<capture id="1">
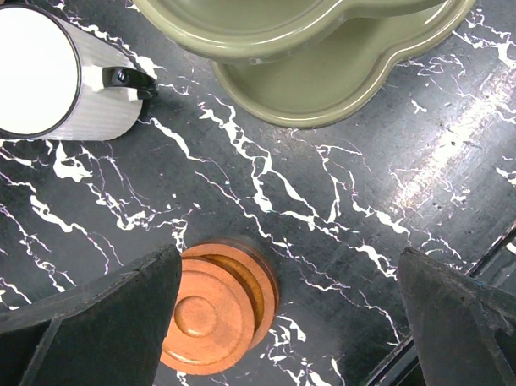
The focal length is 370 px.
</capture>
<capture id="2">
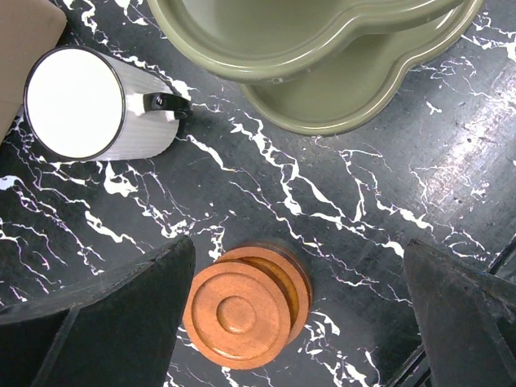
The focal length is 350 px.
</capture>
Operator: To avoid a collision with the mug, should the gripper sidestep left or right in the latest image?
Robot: right
